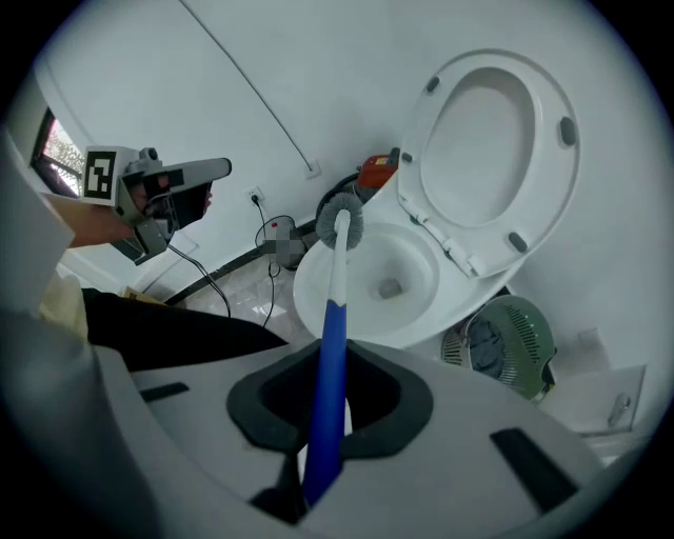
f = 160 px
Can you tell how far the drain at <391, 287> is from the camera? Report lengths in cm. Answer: 61.2 cm
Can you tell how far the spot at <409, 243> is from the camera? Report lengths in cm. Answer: 47.2 cm
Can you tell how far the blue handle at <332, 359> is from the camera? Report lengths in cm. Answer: 9.0 cm
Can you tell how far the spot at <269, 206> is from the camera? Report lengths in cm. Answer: 85.4 cm
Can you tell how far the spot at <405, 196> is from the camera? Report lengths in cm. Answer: 41.8 cm
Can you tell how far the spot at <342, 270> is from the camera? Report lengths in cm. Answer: 13.7 cm
